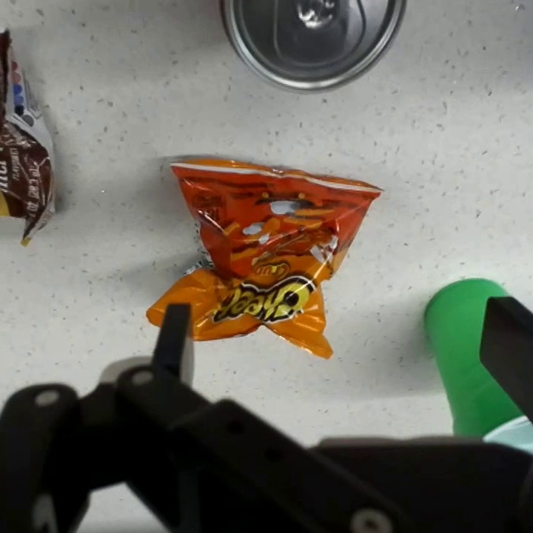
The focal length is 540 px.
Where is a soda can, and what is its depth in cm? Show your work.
Position in the image: (313, 37)
Edges: (232, 45), (389, 45)
Size in the image = 389 - 232 = 157 px
True size ≈ 4.9 cm
Depth = focal length · true size / size in the image = 540 · 4.9 / 157 = 16.9 cm
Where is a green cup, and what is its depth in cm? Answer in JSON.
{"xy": [465, 355], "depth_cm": 32.1}
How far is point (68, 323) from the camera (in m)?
0.372
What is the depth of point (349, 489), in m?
0.074
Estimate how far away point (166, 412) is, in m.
0.099
